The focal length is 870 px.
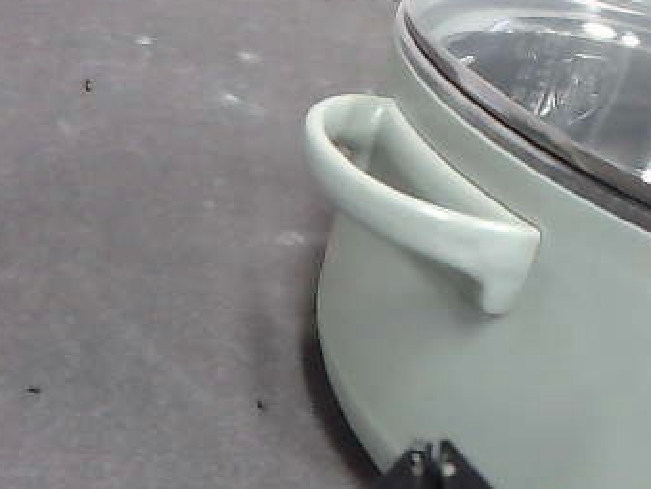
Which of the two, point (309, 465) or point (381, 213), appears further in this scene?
point (309, 465)

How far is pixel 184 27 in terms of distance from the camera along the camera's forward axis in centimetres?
60.4

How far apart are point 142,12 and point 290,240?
27.3cm

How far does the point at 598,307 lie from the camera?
0.20 m

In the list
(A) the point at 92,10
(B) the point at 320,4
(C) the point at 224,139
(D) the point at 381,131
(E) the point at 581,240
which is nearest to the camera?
(E) the point at 581,240

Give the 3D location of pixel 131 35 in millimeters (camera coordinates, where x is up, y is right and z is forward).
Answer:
(129, -119, 571)

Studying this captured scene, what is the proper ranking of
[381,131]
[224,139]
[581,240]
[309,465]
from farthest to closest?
[224,139] > [309,465] > [381,131] > [581,240]

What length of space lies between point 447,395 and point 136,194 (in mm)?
221

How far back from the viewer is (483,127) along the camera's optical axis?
0.722 feet

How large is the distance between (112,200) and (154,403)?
0.13 m

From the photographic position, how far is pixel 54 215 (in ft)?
1.27

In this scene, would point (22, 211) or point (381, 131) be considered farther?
point (22, 211)

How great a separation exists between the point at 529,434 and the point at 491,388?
0.051ft

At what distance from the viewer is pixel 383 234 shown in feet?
0.69

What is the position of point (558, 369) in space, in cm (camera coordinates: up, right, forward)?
(-3.1, 5.8, 21.0)

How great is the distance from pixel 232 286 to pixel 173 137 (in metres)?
0.13

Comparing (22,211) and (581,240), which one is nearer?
(581,240)

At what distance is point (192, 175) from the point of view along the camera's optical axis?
0.44 metres

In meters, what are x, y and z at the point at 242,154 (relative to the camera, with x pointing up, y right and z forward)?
(0.047, -0.043, 0.466)

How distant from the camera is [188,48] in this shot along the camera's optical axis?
1.881 feet

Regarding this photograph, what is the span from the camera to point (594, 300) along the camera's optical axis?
0.652ft

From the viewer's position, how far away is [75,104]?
0.48m

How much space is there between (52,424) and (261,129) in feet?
0.82
